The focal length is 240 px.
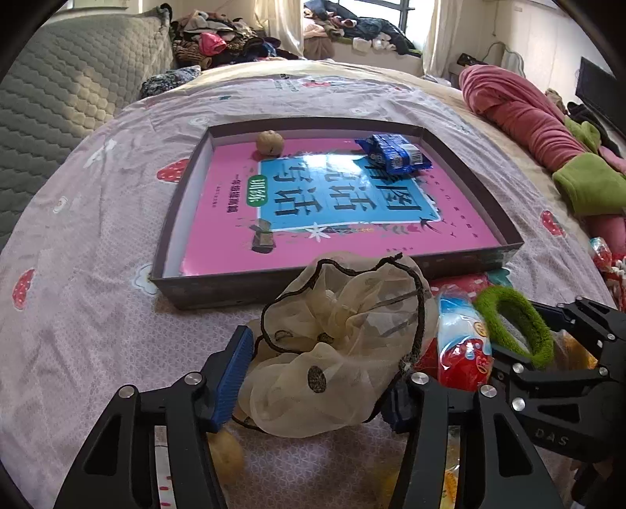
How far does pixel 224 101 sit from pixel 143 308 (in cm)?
44.2

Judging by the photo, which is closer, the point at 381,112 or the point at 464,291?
the point at 464,291

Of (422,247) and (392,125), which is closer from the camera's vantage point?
(422,247)

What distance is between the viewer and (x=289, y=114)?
1.056ft

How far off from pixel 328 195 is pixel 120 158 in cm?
33.9

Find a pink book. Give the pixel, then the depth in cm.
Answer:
(234,184), 22.2 cm

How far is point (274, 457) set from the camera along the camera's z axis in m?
0.095

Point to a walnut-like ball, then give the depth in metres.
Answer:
(226, 450), 0.081 metres

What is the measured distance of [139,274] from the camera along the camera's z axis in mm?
159

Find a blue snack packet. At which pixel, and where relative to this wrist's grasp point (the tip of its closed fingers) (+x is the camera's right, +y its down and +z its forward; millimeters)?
(393,153), offset (92, -160, 99)

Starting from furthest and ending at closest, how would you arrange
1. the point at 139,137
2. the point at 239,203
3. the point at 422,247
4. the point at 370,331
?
the point at 139,137, the point at 239,203, the point at 422,247, the point at 370,331

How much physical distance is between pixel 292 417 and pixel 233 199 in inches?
7.50

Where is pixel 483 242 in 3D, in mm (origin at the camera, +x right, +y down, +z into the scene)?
(169, -26, 190)

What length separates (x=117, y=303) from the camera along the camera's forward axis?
14.1 cm

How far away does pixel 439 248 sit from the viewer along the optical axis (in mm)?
183

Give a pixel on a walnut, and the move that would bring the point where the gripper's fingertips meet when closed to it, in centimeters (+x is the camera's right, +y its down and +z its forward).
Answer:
(269, 142), offset (-4.3, -17.3, 10.7)

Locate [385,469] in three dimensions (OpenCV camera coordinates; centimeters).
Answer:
(4.0, 10.6, 8.9)

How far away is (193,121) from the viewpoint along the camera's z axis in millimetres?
319

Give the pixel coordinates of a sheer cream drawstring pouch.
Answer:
(337, 352)

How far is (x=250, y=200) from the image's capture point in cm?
20.9

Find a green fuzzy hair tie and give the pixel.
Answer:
(513,325)

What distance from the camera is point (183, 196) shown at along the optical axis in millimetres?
185

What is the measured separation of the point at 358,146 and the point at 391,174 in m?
0.075
